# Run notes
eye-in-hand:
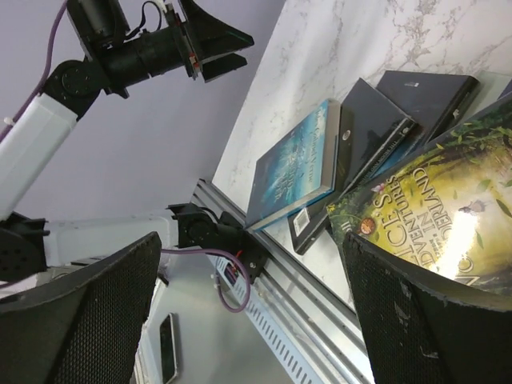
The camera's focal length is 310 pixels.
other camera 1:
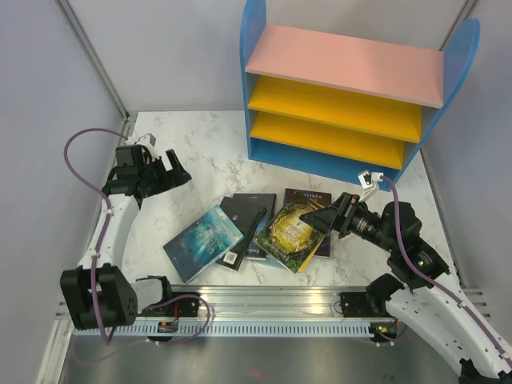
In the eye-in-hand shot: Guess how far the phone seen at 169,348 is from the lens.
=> 747 millimetres from the camera.
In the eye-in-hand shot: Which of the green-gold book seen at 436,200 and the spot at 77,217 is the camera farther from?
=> That would be the spot at 77,217.
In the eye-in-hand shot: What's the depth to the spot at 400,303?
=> 90 millimetres or so.
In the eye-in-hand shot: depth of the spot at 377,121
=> It's about 367 millimetres away.
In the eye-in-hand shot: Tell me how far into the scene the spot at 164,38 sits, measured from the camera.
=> The spot at 164,38 sits about 440 millimetres away.
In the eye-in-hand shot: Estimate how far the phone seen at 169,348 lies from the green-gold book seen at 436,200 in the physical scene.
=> About 708 millimetres apart.
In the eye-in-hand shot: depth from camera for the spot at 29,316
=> The camera is 61 millimetres from the spot at 29,316.
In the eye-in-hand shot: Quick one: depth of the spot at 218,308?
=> Close to 639 millimetres.
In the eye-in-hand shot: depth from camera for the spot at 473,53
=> Looks like 352 millimetres.
